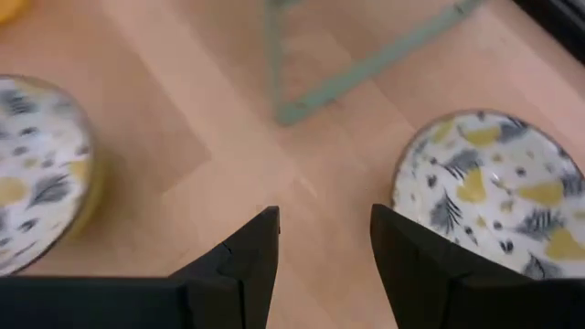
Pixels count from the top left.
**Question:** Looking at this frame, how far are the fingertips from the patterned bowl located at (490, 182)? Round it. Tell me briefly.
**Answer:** Something like 18 cm.

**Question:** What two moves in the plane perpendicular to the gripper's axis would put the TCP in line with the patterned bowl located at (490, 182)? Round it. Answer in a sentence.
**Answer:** It's 14 cm right and 4 cm down in the gripper's frame.

